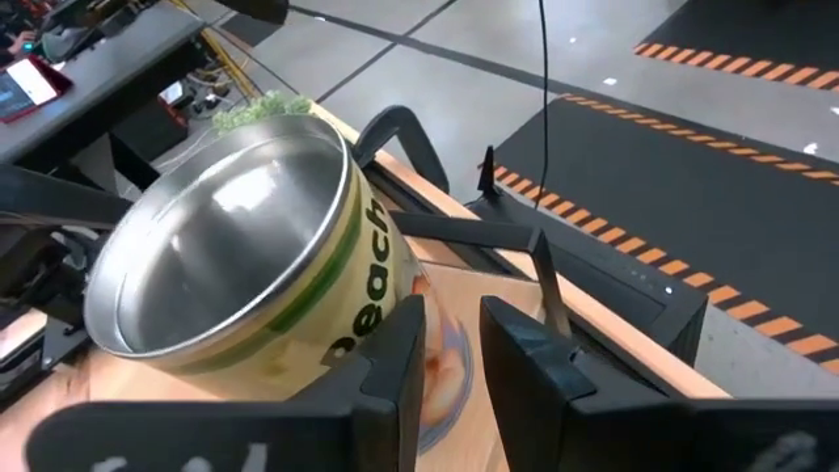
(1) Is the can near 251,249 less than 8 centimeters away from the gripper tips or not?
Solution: Yes
